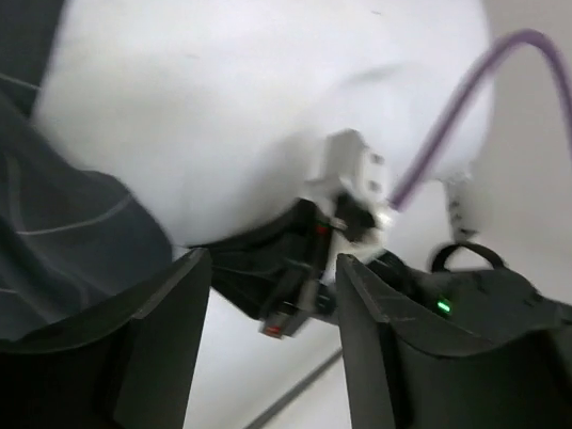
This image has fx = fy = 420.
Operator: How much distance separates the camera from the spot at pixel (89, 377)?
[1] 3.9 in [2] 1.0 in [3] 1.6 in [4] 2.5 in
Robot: [4] 2.5 in
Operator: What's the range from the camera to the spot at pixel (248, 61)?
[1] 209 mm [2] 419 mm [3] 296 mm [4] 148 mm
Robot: [3] 296 mm
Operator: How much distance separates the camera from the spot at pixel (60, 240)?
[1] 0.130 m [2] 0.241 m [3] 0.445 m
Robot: [2] 0.241 m
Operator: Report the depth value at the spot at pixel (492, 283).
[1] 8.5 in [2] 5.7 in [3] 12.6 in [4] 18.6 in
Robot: [1] 8.5 in
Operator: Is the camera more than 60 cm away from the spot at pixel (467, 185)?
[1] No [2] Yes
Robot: [2] Yes
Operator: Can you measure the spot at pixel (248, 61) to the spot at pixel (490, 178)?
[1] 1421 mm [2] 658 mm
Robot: [2] 658 mm
